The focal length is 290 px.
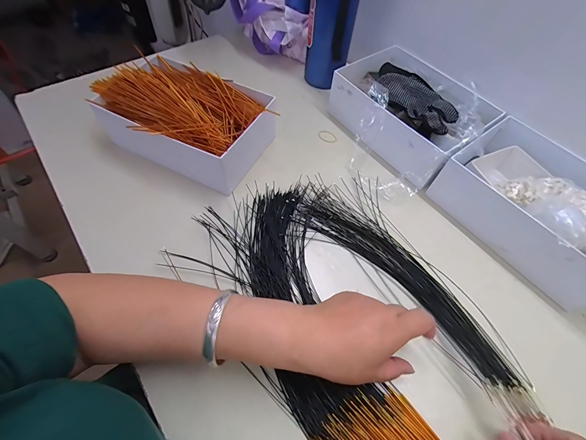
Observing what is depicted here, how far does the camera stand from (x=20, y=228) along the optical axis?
1010 millimetres

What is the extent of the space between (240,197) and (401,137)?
9.81 inches

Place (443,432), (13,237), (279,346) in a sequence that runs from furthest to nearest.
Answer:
(13,237), (443,432), (279,346)

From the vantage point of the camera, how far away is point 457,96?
48.4 centimetres

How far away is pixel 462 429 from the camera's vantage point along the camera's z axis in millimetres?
291

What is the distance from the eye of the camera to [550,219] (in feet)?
1.058

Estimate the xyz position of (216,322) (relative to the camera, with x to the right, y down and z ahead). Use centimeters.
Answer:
(-6.7, 9.0, 25.3)

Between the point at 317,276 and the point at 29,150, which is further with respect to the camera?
the point at 29,150

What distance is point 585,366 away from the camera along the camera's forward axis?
12.95 inches

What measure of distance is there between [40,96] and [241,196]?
45.1cm

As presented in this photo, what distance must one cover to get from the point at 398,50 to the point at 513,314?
0.463m

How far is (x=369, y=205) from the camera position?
0.425m

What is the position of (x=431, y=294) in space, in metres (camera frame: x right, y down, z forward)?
(0.173, 0.093, 0.359)

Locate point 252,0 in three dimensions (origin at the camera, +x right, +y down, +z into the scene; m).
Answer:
(-0.075, -0.406, 0.531)

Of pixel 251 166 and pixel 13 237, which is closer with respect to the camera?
pixel 251 166

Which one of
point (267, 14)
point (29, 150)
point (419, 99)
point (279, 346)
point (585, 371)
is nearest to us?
point (279, 346)

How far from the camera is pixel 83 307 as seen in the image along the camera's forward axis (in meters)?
0.243

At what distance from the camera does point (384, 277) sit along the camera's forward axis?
0.371 m

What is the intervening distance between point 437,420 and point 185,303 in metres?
0.282

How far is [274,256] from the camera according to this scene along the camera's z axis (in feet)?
1.225

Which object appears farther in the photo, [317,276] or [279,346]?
[317,276]

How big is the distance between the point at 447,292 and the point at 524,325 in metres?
0.093

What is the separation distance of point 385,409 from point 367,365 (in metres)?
0.072
